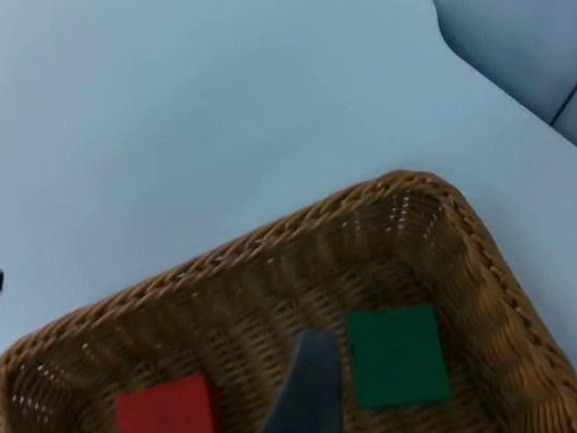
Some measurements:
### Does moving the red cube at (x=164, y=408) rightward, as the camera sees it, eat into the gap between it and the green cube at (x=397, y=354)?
Yes.

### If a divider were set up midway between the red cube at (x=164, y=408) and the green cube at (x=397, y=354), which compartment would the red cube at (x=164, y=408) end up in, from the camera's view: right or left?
Left.

